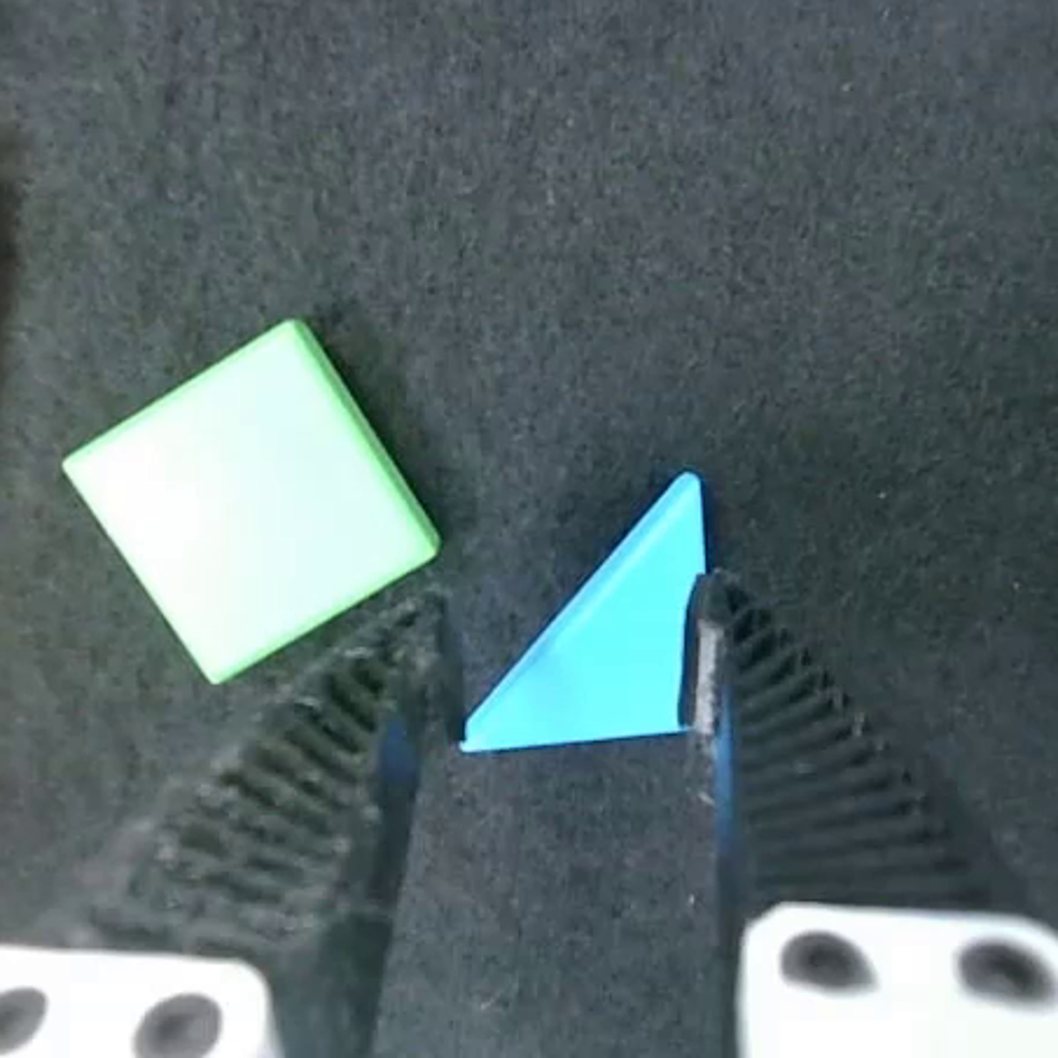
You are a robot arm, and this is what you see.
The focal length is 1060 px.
Suppose the green square is to be moved into the blue triangle's column of the photo. Is the needed shift toward the right?
Yes.

With the camera turned upside down around its lens axis, which side of the green square would the blue triangle be on, right or left?
Left.

